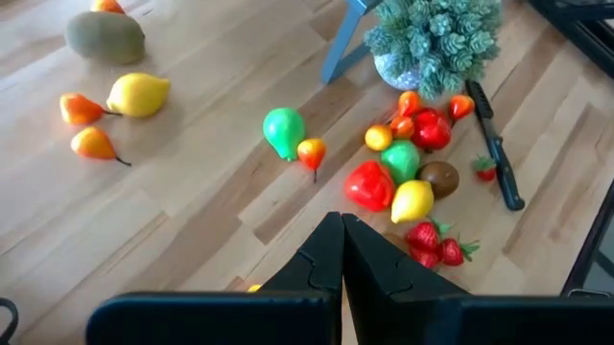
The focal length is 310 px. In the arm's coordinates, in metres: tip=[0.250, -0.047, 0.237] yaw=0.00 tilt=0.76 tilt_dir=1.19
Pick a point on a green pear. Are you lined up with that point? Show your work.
Green pear: pixel (284, 131)
Where the gripper would land if lowered straight down: (243, 267)
Gap right in the picture ≈ 0.031 m
Gap up in the picture ≈ 0.146 m
Picture right, in the arm's axes = (cos(yaw), sin(yaw)) = (cos(0.00), sin(0.00)) = (1.000, 0.000)
Picture up, in the arm's axes = (-sin(yaw), cos(yaw)) = (0.000, 1.000)
Move = gap right × picture right + gap up × picture up = 0.031 × (1.000, 0.000) + 0.146 × (0.000, 1.000) = (0.031, 0.146) m
New position = tip + move = (0.250, -0.047) + (0.031, 0.146) = (0.281, 0.099) m
Distance to move = √(0.031² + 0.146²) = 0.149 m
Lined up (within 0.02 m)? 0.149 ≥ 0.02, so no
